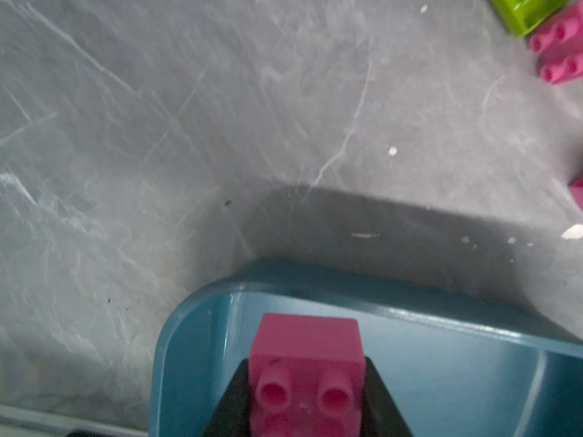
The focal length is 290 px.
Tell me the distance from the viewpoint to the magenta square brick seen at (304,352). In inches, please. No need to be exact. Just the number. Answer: 3
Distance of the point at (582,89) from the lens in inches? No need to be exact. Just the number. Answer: 6
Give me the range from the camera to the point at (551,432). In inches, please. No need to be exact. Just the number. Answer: 7
